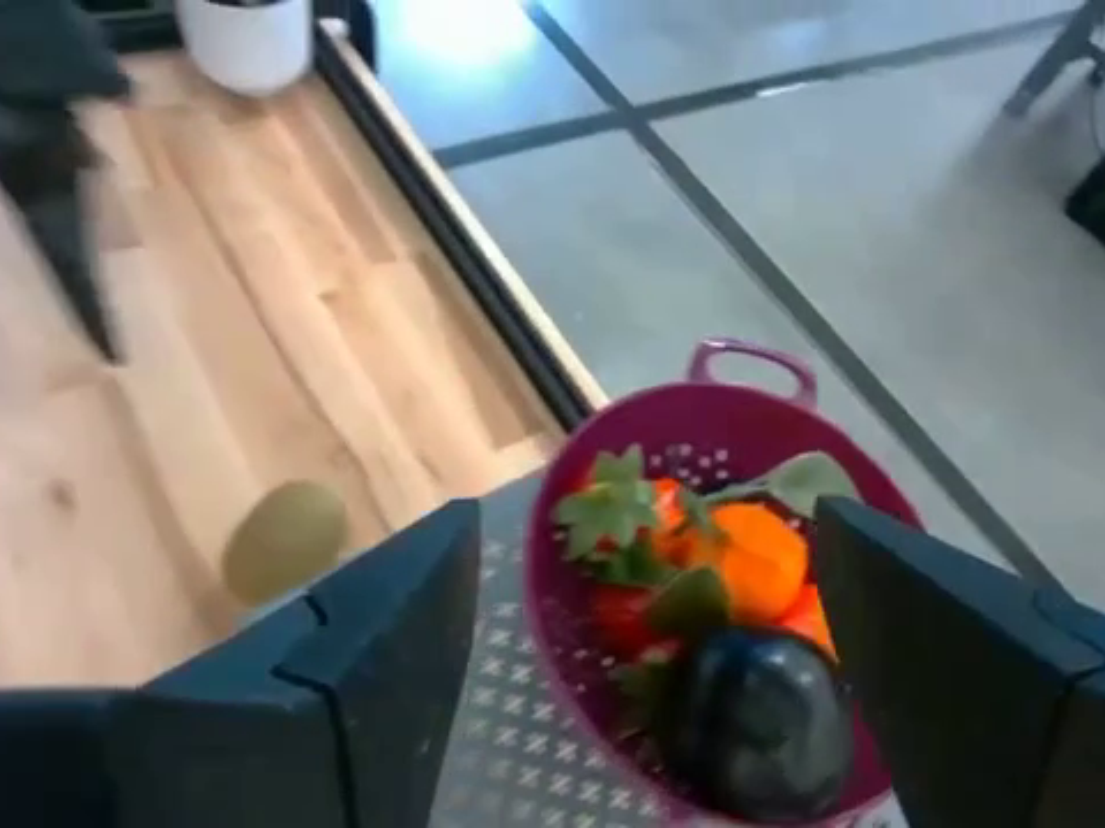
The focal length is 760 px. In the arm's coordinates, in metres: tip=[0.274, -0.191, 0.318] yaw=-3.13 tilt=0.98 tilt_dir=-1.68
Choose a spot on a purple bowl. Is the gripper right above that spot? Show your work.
Purple bowl: at (719, 603)
Spot straight below the gripper: (518, 770)
Gap right in the image ≈ 0.055 m
Gap up in the image ≈ 0.041 m
Image right, in the arm's axes = (cos(yaw), sin(yaw)) = (cos(-3.13), sin(-3.13)) = (-1.000, -0.012)
Image up, in the arm's axes = (-sin(yaw), cos(yaw)) = (0.012, -1.000)
Move = gap right · image right + gap up · image up = 0.055 · (-1.000, -0.012) + 0.041 · (0.012, -1.000) = (-0.055, -0.042) m
New position = tip + move = (0.274, -0.191) + (-0.055, -0.042) = (0.219, -0.233) m
Distance to move = √((-0.055)² + (-0.042)²) = 0.069 m
Lined up (within 0.02 m)? 0.069 ≥ 0.02, so no
